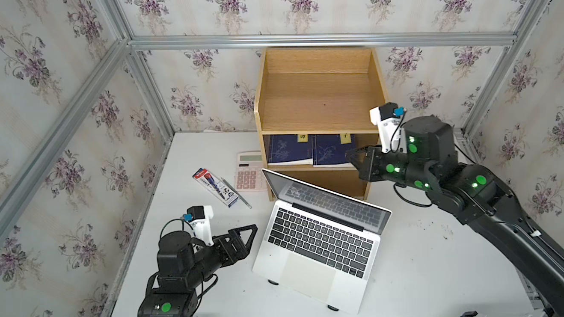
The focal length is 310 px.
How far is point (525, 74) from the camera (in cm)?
97.3
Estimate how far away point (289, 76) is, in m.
0.929
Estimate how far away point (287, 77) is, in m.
0.932
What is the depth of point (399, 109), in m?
0.574
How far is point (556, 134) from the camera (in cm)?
87.0
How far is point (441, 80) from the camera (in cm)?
111.5
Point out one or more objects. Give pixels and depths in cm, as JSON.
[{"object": "pink calculator", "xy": [251, 175], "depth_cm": 106.9}]
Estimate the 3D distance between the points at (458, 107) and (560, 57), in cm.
37.9
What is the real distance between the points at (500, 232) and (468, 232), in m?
0.584
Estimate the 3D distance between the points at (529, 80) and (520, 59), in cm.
8.4
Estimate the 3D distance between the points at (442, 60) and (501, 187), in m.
0.726
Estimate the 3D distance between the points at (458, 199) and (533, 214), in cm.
68.8
